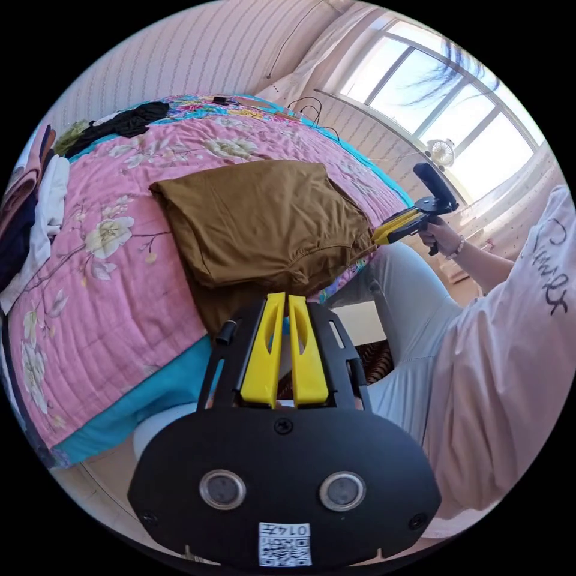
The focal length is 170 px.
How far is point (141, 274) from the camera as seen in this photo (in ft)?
0.563

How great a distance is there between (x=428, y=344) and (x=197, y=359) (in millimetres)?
384

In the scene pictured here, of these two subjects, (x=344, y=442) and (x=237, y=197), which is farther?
(x=237, y=197)

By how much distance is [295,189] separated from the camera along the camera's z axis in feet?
1.101

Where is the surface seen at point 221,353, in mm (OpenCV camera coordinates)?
(-33, 29, 76)

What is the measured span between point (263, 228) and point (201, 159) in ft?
0.968

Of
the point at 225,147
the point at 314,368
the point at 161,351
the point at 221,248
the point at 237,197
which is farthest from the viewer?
the point at 225,147

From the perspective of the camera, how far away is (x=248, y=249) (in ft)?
0.784

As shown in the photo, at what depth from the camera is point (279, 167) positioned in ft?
1.063

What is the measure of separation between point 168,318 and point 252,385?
6.80 inches

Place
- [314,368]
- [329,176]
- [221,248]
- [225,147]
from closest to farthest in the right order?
1. [314,368]
2. [221,248]
3. [225,147]
4. [329,176]

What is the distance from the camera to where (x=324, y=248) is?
31.6 centimetres

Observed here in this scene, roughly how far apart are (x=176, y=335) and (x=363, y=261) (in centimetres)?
48.5

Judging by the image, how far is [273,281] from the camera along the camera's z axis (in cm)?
24.2

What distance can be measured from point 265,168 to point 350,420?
414mm

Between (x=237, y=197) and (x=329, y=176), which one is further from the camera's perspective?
(x=329, y=176)

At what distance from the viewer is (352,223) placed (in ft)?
1.265

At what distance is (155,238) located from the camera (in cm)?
19.5

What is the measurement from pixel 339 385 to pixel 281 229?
26.1cm

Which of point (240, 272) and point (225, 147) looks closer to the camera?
point (240, 272)

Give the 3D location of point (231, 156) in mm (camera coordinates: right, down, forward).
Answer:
(-154, -367, 347)

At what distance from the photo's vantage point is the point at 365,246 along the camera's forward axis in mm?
412

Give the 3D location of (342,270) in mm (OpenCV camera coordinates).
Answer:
(122, -52, 370)
